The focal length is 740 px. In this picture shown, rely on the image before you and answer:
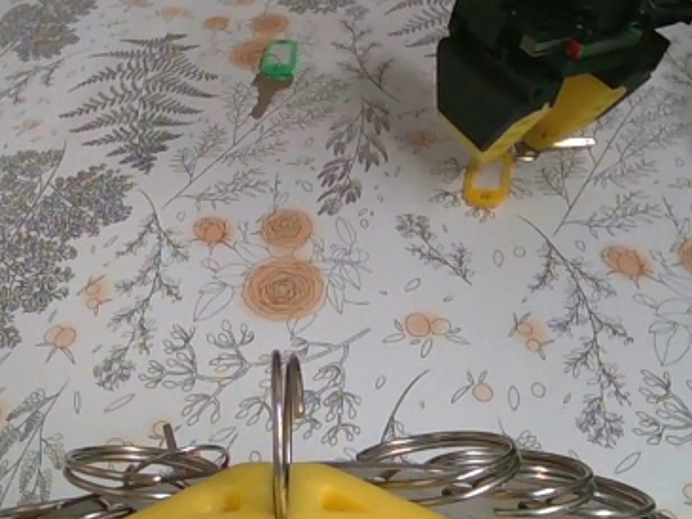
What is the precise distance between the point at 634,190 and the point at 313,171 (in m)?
0.169

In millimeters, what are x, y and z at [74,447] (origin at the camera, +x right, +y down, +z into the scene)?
(-110, 77, 293)

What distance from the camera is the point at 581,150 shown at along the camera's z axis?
42.6 centimetres

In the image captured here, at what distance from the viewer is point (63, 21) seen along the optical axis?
54.0cm

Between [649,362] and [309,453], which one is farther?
[649,362]

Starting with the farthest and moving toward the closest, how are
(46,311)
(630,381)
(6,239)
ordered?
(6,239) > (46,311) > (630,381)

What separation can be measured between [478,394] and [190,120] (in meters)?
0.247

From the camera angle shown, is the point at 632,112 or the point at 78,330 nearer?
the point at 78,330

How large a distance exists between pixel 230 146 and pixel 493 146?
6.02 inches

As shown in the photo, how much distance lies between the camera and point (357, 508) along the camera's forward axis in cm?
8.0

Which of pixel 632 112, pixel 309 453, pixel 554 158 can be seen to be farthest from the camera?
pixel 632 112

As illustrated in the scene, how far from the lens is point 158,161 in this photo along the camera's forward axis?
0.420 meters

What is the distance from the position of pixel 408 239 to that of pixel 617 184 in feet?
0.390

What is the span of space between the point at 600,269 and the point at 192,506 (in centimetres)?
31.6

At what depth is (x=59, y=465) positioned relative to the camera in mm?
287

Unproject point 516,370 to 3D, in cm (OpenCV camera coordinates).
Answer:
(7.1, 4.6, 32.2)

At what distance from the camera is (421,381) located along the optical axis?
0.317 meters

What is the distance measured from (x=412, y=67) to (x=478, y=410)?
259 mm

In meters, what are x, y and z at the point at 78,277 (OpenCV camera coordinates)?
(-0.133, 0.009, 0.357)

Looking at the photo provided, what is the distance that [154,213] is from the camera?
1.278ft

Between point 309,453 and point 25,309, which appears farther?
point 25,309

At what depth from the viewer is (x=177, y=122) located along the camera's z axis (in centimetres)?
44.7

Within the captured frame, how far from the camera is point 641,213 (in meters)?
0.389
